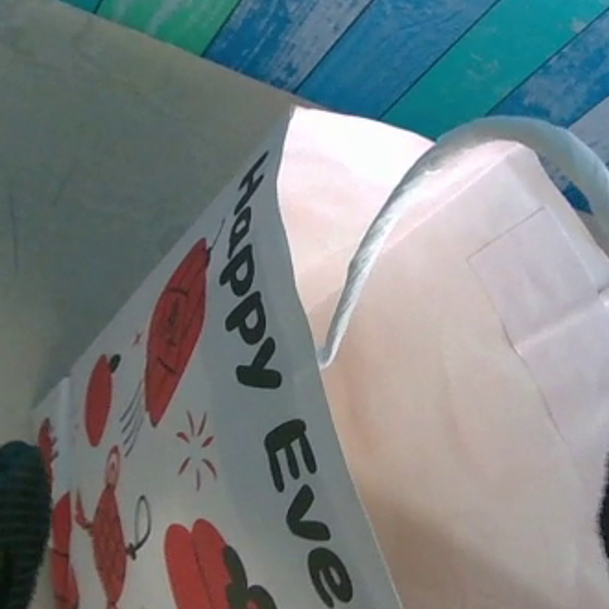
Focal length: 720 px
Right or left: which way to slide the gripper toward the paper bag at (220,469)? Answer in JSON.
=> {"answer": "left"}
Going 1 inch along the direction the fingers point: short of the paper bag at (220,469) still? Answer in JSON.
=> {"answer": true}
